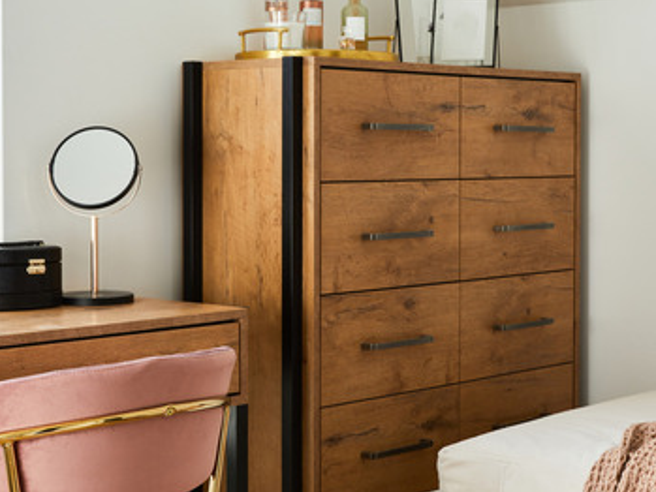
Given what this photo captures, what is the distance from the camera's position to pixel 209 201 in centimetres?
309

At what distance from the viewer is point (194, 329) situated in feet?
8.84

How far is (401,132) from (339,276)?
37cm

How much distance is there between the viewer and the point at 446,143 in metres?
3.20

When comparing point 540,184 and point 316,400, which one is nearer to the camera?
point 316,400

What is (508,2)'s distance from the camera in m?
3.80

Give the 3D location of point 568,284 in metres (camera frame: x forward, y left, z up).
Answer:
(3.59, -0.61, -0.10)

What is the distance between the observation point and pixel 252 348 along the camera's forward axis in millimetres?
3004

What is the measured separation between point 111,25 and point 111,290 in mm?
571

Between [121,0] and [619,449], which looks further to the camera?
[121,0]

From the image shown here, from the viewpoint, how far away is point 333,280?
294 cm

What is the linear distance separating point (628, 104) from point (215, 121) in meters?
1.13

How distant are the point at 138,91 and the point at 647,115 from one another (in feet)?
4.29

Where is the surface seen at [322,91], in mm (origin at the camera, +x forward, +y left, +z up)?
(2893, 12, 319)

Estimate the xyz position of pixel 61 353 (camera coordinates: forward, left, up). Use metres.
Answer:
(2.46, 0.47, -0.19)

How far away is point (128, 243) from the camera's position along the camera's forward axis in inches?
121

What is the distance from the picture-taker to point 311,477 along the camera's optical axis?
9.63ft

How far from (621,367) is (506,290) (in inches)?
18.3

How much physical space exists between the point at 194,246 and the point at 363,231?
1.26 feet

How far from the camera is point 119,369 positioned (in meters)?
2.16

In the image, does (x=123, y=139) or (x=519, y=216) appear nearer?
(x=123, y=139)
